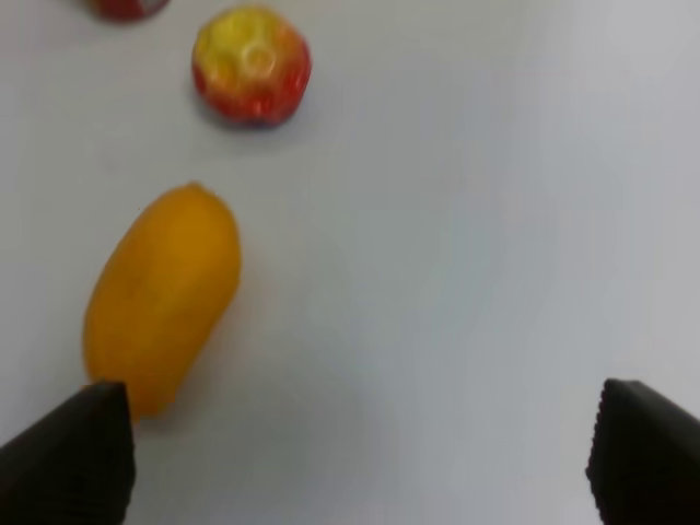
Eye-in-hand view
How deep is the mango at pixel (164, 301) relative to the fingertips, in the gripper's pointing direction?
Roughly 160 mm
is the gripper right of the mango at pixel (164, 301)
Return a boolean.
True
